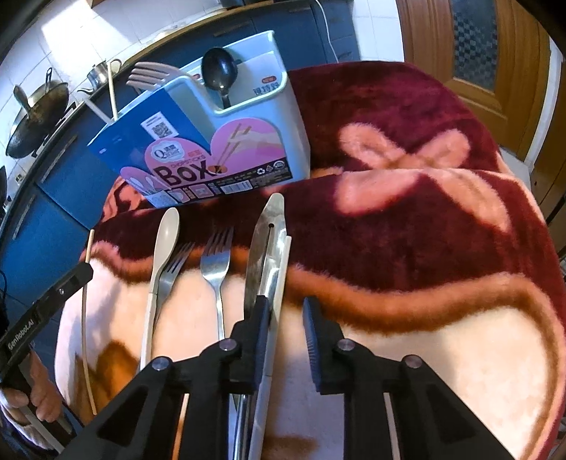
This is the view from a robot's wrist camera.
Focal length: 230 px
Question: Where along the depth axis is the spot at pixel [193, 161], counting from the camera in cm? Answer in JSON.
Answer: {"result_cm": 15.8}

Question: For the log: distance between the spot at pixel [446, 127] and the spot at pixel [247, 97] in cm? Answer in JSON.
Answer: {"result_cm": 19.9}

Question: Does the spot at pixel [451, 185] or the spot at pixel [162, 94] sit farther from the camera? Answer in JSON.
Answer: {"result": "spot at pixel [451, 185]"}

